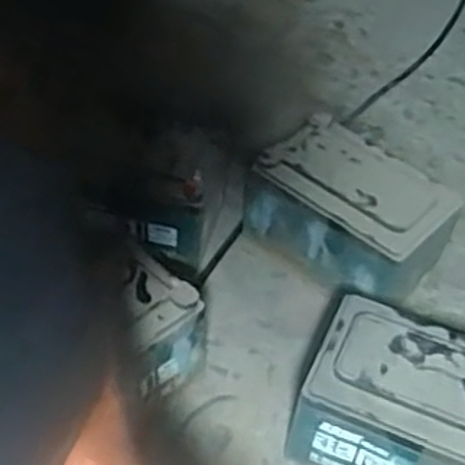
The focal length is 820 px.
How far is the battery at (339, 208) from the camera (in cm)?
69.2
